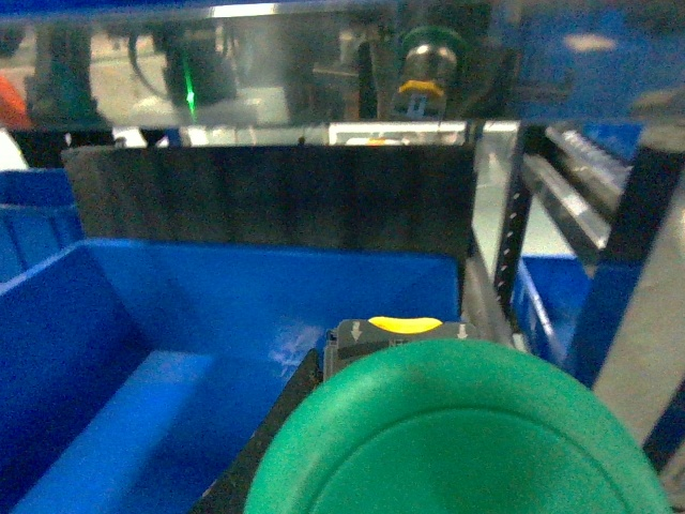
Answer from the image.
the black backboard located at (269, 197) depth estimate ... 19.1 in
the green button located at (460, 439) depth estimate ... 3.0 in
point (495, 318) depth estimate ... 23.5 in
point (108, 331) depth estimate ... 22.7 in
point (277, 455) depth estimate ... 2.6 in
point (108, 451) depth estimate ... 18.3 in
